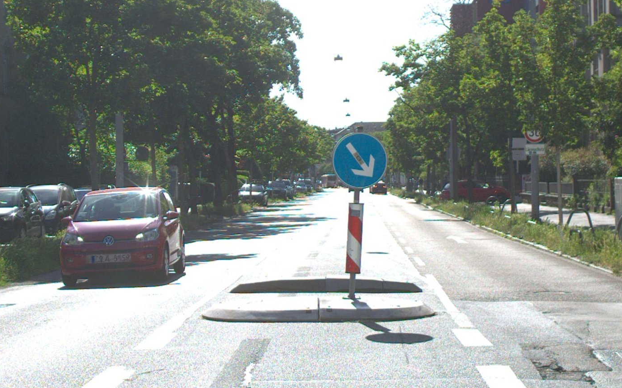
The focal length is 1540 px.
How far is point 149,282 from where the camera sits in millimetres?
23442

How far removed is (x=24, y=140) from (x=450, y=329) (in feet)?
205

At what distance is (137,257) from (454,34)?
5579 centimetres

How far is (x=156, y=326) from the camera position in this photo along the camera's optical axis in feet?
51.3

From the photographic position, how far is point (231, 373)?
11705 millimetres

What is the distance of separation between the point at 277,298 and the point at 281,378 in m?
7.52

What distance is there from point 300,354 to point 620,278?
11.7 metres

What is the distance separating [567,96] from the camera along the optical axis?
37.4 m

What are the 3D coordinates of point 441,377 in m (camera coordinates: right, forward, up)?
(0.97, 11.49, -1.36)

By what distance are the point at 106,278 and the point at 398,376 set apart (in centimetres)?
1293

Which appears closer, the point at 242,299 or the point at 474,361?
the point at 474,361

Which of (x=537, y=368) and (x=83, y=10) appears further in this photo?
(x=83, y=10)

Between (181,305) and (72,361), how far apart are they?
18.4 feet

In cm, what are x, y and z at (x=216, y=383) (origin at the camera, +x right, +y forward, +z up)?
(-69, 1123, -138)

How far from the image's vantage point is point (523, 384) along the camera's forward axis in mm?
10981

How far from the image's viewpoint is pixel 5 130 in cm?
7260

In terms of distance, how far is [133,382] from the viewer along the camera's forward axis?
11390mm

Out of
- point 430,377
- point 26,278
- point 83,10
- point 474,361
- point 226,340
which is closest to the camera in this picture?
point 430,377

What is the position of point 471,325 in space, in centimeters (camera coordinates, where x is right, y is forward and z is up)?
(160, 1535, -130)

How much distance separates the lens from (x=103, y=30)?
36883 millimetres

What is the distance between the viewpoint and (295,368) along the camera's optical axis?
11992 mm

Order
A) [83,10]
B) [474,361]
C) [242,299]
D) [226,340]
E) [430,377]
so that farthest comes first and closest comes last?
[83,10], [242,299], [226,340], [474,361], [430,377]

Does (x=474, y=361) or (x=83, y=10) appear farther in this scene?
(x=83, y=10)
